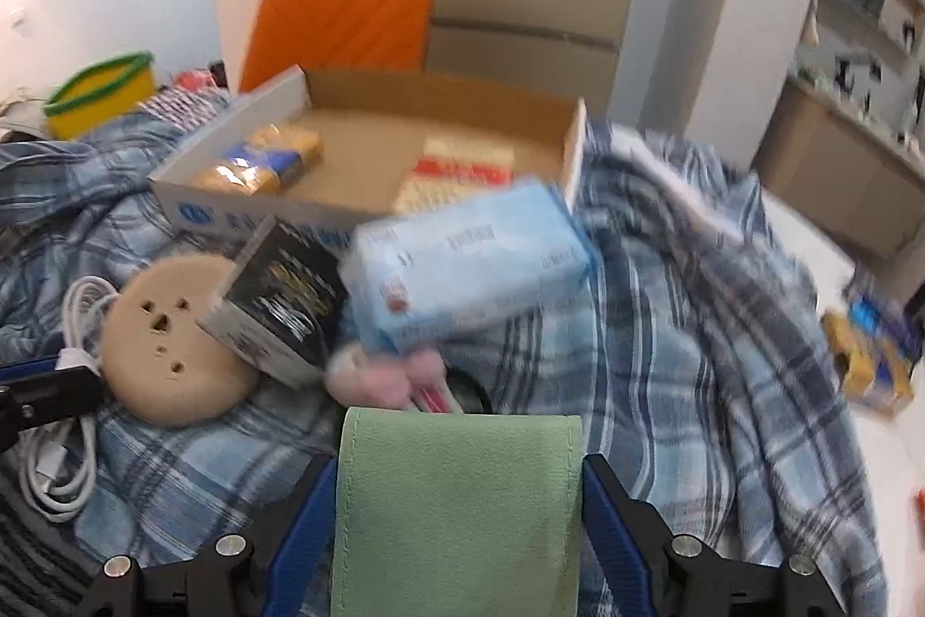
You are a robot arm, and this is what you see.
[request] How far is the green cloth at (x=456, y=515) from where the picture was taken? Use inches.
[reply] Its depth is about 4.2 inches.
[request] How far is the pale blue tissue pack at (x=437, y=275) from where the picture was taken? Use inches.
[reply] Its depth is about 5.1 inches.
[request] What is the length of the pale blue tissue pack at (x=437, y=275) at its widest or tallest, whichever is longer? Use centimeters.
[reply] Around 8.2 centimeters long.
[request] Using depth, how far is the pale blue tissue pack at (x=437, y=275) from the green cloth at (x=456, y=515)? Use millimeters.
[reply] My estimate is 72 millimeters.
